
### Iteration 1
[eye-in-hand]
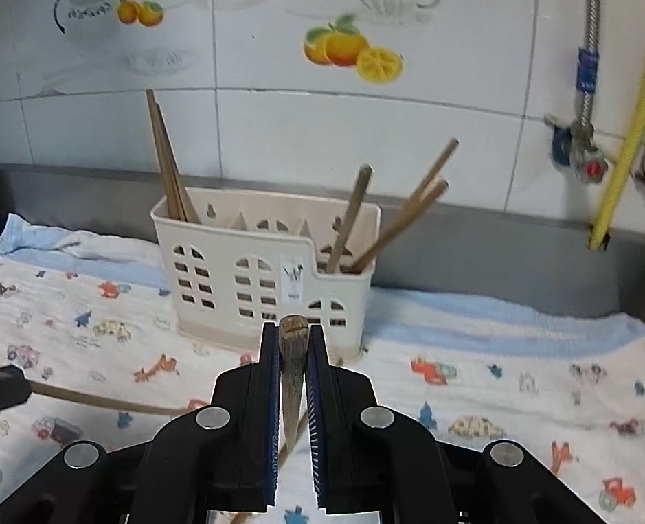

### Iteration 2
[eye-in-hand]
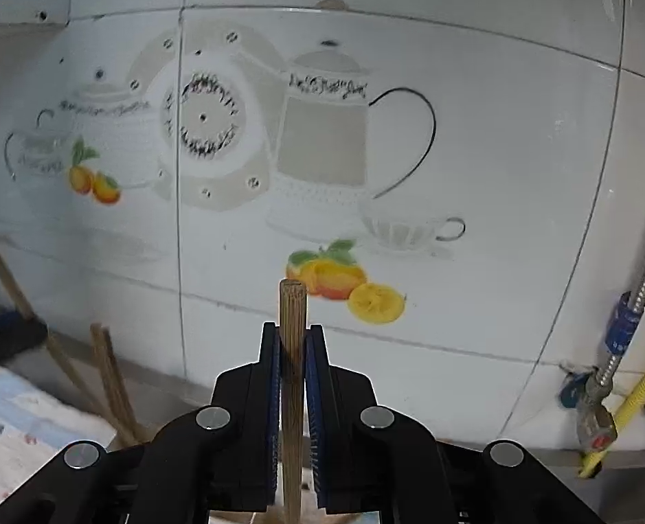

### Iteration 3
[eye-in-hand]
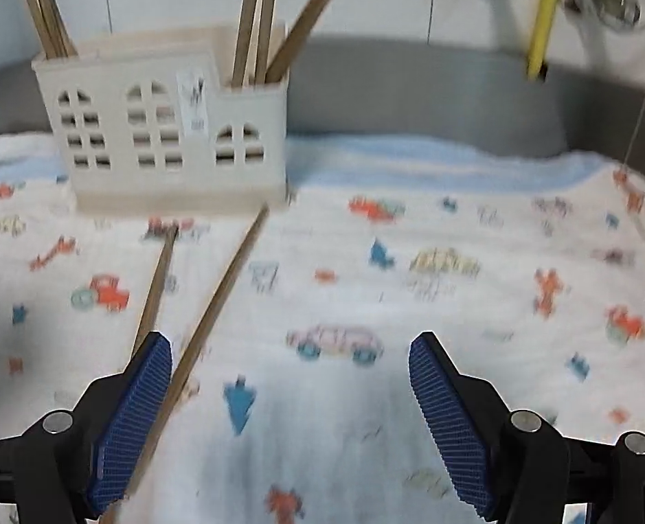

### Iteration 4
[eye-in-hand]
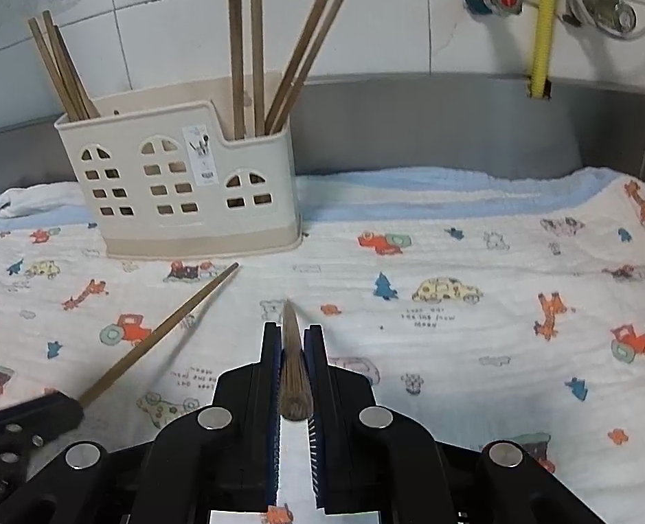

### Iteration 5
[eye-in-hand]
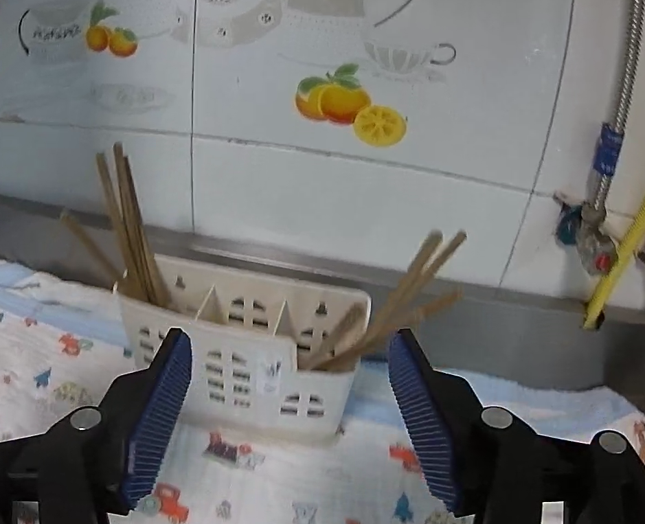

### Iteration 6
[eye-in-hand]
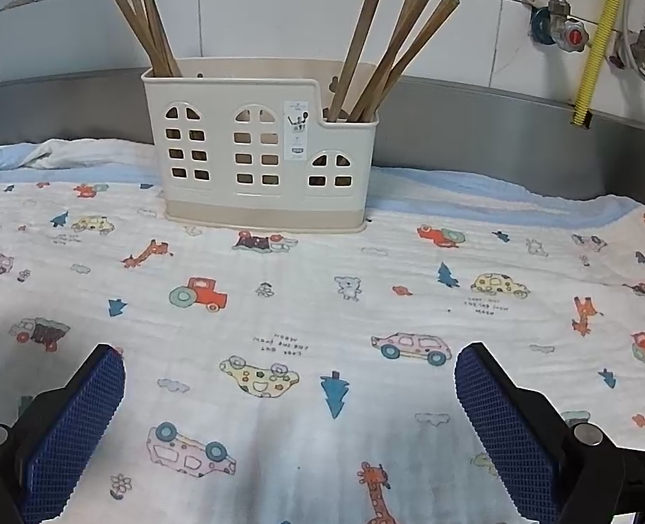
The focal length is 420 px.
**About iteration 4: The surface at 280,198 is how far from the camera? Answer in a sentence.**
The distance from the camera to the surface at 280,198 comes out to 34.0 cm.

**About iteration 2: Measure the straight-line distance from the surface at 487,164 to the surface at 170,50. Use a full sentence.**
The direct distance between the surface at 487,164 and the surface at 170,50 works out to 25.4 cm.

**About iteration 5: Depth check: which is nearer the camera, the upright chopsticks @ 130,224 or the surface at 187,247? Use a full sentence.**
Of the upright chopsticks @ 130,224 and the surface at 187,247, the one in front from the camera's view is the upright chopsticks @ 130,224.

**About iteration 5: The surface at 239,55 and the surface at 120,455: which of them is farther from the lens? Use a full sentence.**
Of the surface at 239,55 and the surface at 120,455, the camera is farther from the surface at 239,55.

